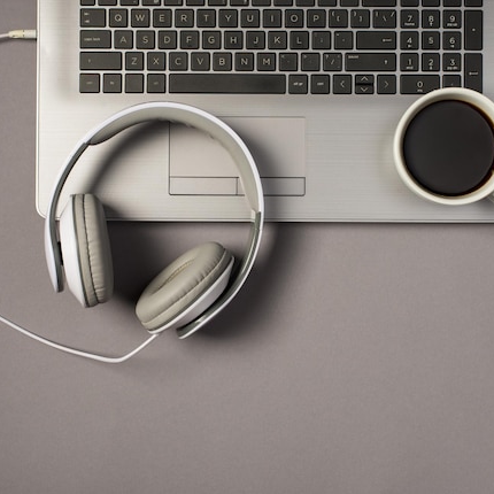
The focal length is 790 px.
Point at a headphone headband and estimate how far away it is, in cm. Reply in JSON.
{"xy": [190, 121], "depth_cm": 63.3}
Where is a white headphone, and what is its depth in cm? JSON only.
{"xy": [187, 272], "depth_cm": 61.7}
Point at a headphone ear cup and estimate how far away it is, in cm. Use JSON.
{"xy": [86, 251], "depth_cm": 61.4}
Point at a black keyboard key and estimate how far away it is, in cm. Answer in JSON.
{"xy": [228, 83], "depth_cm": 66.7}
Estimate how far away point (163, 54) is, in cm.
66.6
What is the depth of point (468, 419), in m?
0.696
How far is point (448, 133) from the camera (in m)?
0.646
